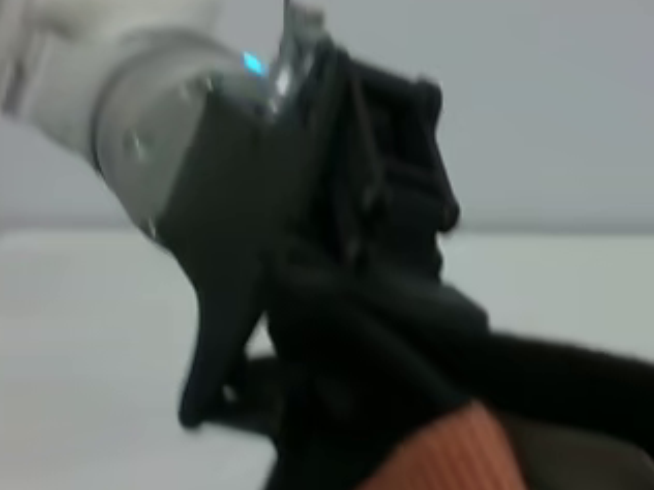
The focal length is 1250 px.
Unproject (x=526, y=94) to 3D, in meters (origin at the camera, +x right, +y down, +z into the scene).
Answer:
(0.131, -0.100, 0.818)

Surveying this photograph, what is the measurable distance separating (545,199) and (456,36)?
0.451 ft

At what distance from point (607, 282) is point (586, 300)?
32 mm

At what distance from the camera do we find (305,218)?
260mm

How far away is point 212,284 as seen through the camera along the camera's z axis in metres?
0.281

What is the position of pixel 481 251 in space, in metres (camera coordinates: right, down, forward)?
(0.103, 0.004, 0.829)

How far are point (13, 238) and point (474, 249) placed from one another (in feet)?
0.967

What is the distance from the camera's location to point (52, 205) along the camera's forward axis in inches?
32.10

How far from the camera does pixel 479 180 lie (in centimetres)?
84.7

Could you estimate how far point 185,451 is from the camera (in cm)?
61.8

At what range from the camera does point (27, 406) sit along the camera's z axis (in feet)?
2.118

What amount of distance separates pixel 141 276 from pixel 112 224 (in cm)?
6.6

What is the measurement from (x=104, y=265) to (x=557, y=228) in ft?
1.018

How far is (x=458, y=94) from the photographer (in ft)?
2.674

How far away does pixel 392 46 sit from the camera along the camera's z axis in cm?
79.6

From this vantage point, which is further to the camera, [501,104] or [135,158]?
[501,104]

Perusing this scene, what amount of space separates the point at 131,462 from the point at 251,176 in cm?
35.7

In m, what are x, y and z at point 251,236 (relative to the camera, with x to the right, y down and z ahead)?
(-0.016, -0.002, 0.271)

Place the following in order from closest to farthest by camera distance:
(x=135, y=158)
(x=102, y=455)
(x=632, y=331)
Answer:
(x=135, y=158) → (x=102, y=455) → (x=632, y=331)

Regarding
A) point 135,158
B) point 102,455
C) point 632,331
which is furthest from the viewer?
point 632,331

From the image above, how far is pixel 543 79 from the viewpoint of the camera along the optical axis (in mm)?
814

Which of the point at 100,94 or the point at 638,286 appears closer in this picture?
the point at 100,94
